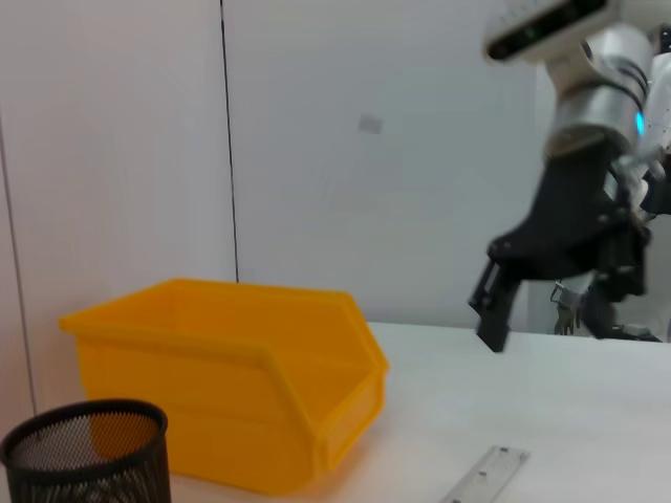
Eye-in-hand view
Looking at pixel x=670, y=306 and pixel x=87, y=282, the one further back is pixel x=670, y=306.
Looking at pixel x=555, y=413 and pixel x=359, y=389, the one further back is pixel x=555, y=413.
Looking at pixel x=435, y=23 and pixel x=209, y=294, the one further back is pixel x=435, y=23.
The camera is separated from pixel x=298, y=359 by 55.0 centimeters.
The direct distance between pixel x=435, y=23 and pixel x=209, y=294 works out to 44.3 centimeters.
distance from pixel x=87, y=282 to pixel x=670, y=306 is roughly 196.4 centimeters
